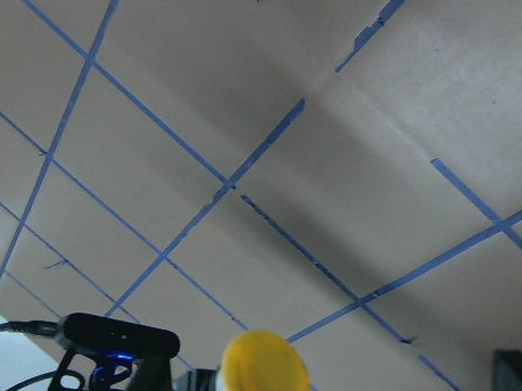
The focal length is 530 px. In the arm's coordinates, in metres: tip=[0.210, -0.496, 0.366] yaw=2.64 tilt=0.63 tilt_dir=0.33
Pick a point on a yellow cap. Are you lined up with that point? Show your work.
Yellow cap: at (263, 373)
Going straight down, the gripper lands at: (497, 25)
Offset right in the image: about -0.055 m
Offset up in the image: about -0.094 m
Image right, in the arm's axes = (cos(yaw), sin(yaw)) = (cos(2.64), sin(2.64)) = (-0.877, 0.481)
Image up, in the arm's axes = (-sin(yaw), cos(yaw)) = (-0.481, -0.877)
Move = offset right * image right + offset up * image up = -0.055 * (-0.877, 0.481) + (-0.094) * (-0.481, -0.877) = (0.093, 0.056) m
Goal = tip + move = (0.210, -0.496) + (0.093, 0.056) = (0.303, -0.440) m
Distance to move = sqrt(0.093^2 + 0.056^2) = 0.109 m
Lined up (within 0.02 m)? 0.109 >= 0.02, so no
